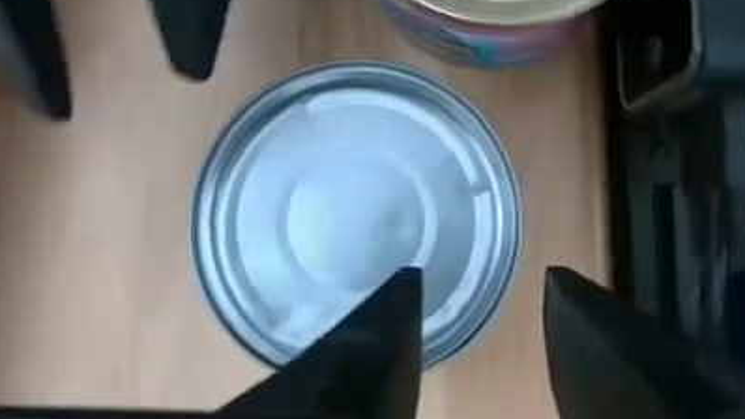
In this picture, the silver-topped tin @ (x=356, y=214) is positioned, with respect to the coloured side label, to the left.
Toward the coloured side label, the silver-topped tin @ (x=356, y=214) must move in the image in this vertical direction: up.
